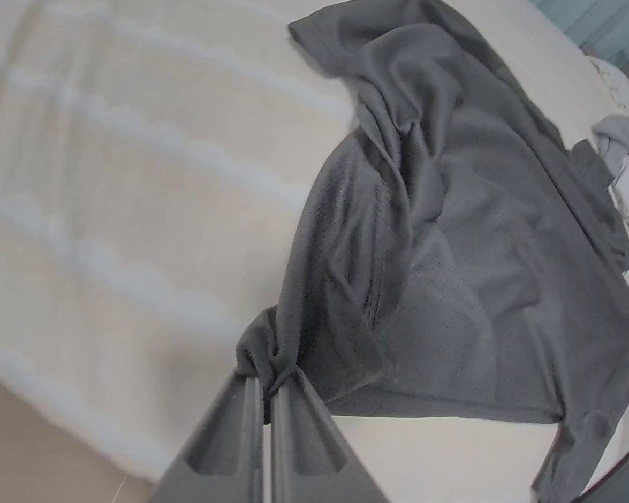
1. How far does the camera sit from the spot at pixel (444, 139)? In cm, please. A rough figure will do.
18
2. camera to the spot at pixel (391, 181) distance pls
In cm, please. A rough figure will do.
16
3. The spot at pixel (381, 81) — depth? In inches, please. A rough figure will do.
6
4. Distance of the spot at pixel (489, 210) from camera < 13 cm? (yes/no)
no
